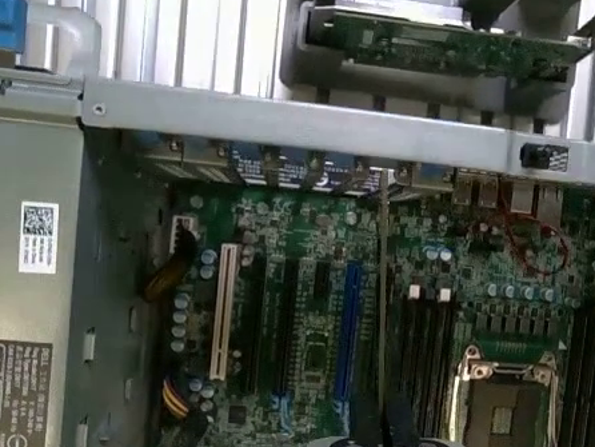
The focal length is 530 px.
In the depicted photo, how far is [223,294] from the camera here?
0.33 metres

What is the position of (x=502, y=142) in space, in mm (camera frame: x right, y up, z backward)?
(79, 31, -199)

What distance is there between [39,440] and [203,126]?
0.432ft

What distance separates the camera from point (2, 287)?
0.20 m

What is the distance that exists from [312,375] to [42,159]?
0.726 feet

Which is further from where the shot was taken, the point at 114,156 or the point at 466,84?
the point at 466,84

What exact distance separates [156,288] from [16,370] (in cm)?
9.2

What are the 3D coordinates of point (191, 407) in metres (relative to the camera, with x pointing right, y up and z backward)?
(-0.062, -0.108, -0.305)

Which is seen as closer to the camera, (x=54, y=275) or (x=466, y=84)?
(x=54, y=275)

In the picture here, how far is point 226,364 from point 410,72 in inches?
9.14

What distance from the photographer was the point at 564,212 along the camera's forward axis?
13.93 inches

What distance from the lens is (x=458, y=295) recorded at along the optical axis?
0.33 m

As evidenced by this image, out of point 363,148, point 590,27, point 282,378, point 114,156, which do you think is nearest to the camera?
point 363,148

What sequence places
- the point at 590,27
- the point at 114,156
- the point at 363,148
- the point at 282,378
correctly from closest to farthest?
the point at 363,148, the point at 114,156, the point at 590,27, the point at 282,378

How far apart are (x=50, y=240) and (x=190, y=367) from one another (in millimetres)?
170

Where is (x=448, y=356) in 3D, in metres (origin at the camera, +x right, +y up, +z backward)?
(0.104, -0.091, -0.348)

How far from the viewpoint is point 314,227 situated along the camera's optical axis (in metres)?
0.35

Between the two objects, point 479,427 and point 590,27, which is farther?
point 479,427

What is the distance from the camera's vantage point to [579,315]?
35.3 centimetres

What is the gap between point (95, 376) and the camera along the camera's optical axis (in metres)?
0.23

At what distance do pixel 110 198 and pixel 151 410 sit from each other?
17.5 cm

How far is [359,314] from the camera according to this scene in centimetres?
34.8

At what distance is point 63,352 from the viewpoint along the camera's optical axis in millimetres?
197
